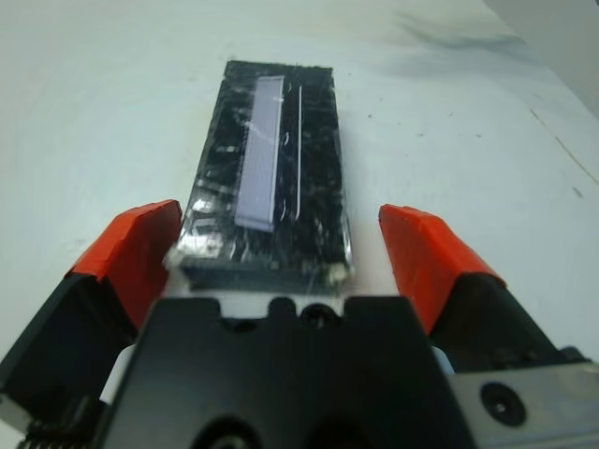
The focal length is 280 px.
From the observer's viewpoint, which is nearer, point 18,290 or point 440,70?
point 18,290

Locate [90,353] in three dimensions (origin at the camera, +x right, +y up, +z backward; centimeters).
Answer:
(-4.9, -3.0, -7.2)

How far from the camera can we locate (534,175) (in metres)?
0.153

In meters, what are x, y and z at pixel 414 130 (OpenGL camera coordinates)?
(0.079, 0.064, -0.169)

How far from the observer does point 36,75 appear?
18.1cm

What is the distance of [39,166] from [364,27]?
0.278 metres

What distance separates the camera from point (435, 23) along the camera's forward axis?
277 millimetres

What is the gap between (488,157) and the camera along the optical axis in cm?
15.9

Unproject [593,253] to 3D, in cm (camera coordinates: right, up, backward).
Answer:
(14.3, -0.8, -12.5)

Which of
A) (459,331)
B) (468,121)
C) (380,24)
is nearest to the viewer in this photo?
(459,331)

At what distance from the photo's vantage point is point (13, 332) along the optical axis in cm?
9.0

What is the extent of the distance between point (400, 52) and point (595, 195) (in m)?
0.171

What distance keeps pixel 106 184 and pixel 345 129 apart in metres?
0.130

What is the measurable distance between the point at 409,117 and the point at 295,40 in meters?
0.125

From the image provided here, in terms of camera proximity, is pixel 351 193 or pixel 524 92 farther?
pixel 524 92

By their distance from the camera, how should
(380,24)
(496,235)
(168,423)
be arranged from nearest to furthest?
(168,423) → (496,235) → (380,24)

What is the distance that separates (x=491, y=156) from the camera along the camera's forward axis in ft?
0.524

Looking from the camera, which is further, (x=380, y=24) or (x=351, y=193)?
(x=380, y=24)

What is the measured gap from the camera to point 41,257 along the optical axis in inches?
4.20

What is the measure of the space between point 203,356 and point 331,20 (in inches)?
12.47

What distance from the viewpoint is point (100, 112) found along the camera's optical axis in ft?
0.527

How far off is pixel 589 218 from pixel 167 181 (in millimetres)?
210

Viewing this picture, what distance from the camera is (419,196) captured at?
5.42 inches
